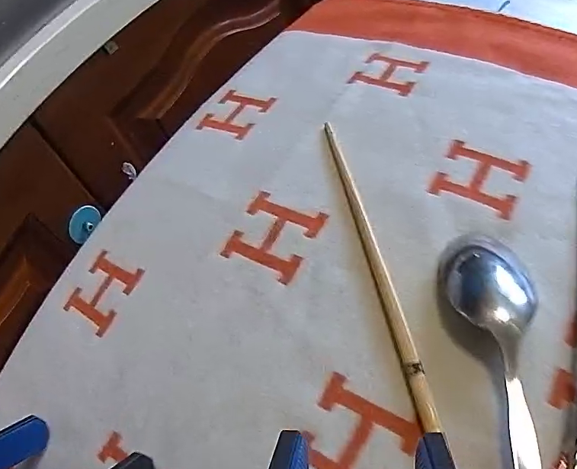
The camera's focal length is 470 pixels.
Measured in 3D, the distance from the spot at pixel <249, 415> to the lone chopstick seen at <378, 284> is 0.082 m.
The camera is separated from the lone chopstick seen at <378, 284> by 0.208 m.
The camera is separated from the spot at pixel <367, 377> by 0.185 m.
The distance of the spot at pixel <558, 75> from the spot at pixel <501, 124> is about 0.073 m.
